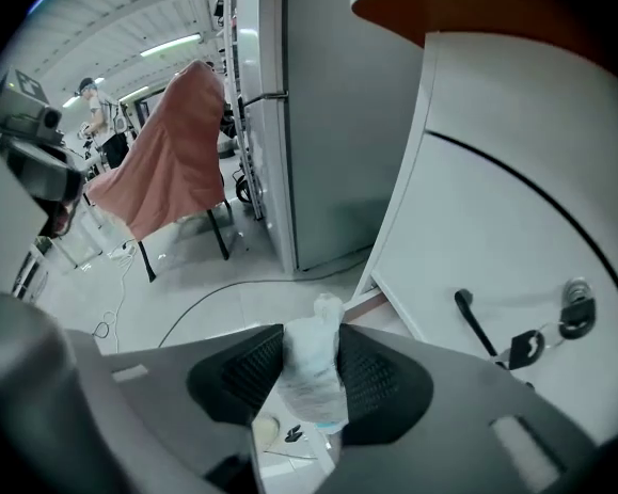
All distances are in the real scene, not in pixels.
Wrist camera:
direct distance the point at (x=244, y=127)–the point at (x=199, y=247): 78 cm
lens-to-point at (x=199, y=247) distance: 96 cm
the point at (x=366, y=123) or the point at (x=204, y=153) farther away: the point at (x=204, y=153)
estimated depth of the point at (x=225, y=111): 65 cm
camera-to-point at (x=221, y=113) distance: 58 cm
